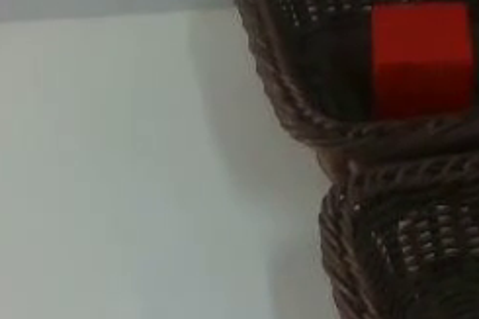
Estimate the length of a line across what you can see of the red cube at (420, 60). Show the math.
Actual size ≈ 5.0 cm
Edges: (372, 60), (472, 60)
Size in the image = 472 − 372 = 100 px
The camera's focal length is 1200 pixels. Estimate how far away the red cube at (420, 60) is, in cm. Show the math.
Distance from the camera = focal length × actual size ÷ size in the image = 1200 × 5.0 ÷ 100 = 60.0 cm
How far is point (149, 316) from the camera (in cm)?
56.9
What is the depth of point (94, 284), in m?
0.58
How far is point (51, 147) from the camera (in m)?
0.66
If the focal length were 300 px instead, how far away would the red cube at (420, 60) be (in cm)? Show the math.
Distance from the camera = focal length × actual size ÷ size in the image = 300 × 5.0 ÷ 100 = 15.0 cm
